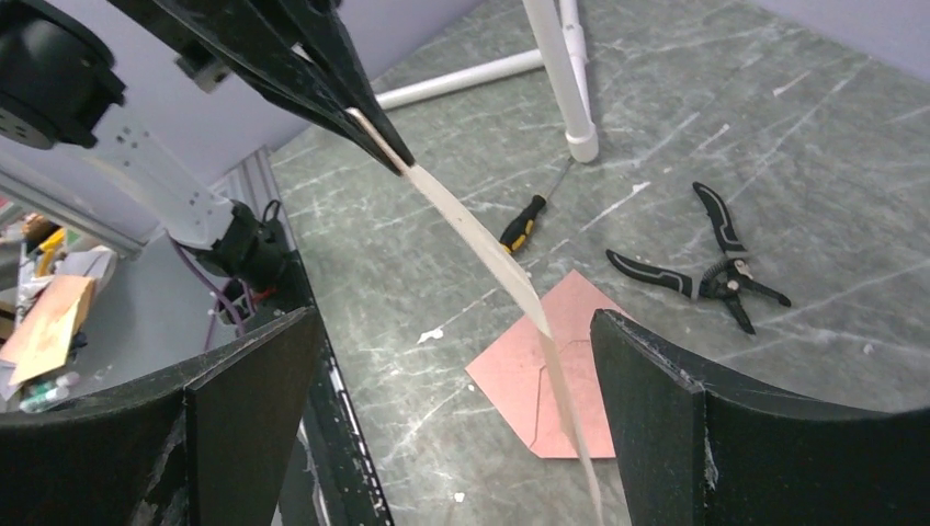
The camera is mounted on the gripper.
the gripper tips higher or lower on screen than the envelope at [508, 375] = higher
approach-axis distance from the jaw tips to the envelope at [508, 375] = 15 centimetres
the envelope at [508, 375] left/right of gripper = right
